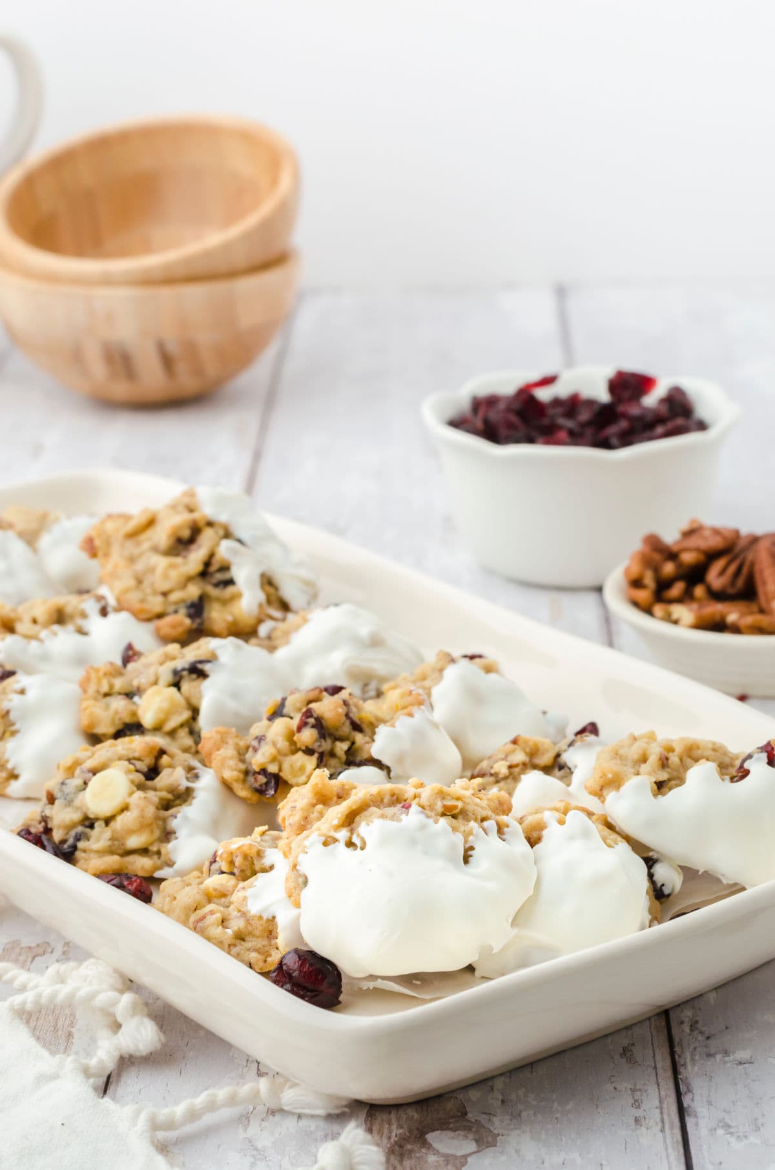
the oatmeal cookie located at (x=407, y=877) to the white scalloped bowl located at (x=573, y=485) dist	23.3 cm.
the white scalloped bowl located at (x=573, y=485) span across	8.6 cm.
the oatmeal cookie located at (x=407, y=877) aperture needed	5.5 cm.
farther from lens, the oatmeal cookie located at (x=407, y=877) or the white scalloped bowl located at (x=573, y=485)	The white scalloped bowl.
